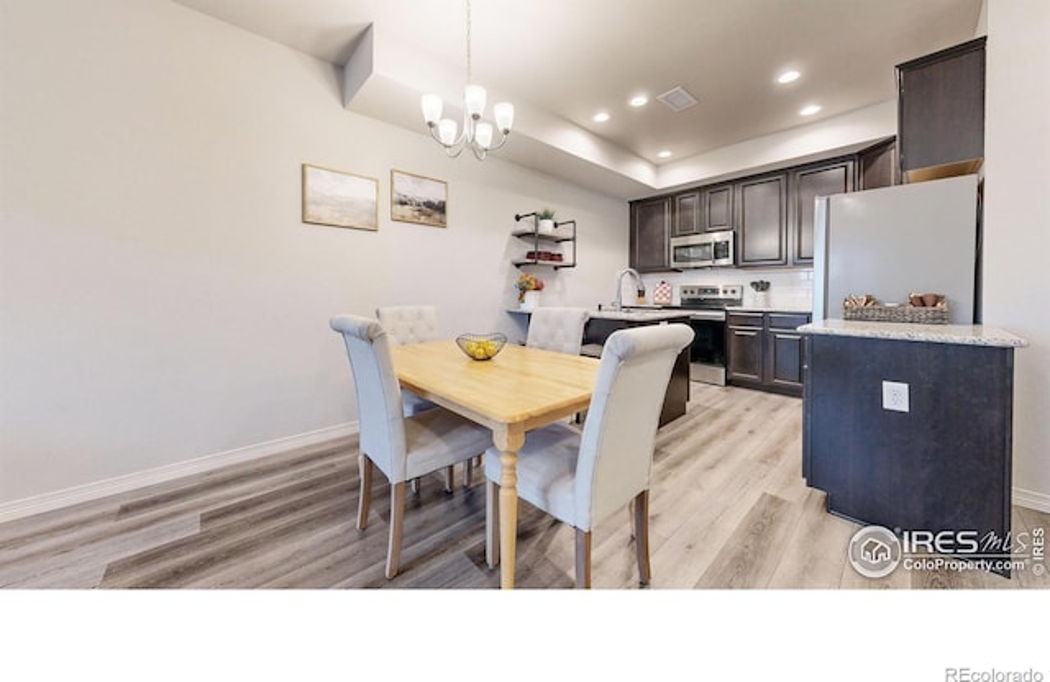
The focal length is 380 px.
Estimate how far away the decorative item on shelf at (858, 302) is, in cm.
223.6
